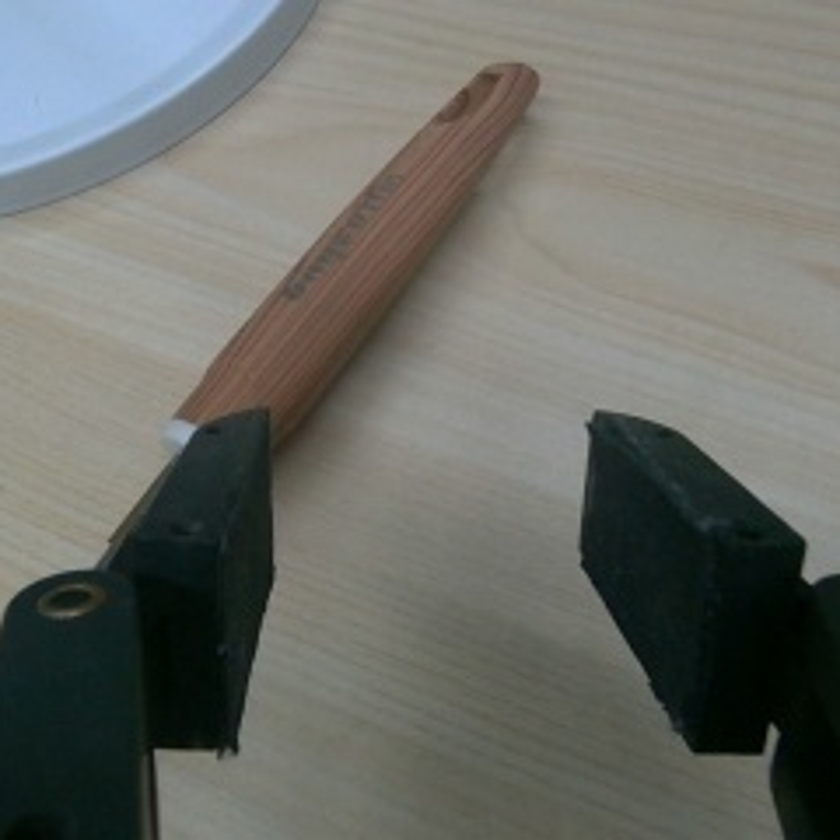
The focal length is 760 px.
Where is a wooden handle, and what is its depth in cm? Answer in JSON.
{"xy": [281, 358], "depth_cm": 14.4}
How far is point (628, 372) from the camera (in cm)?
15.6
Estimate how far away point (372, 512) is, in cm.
14.9
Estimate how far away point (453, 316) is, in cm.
16.6
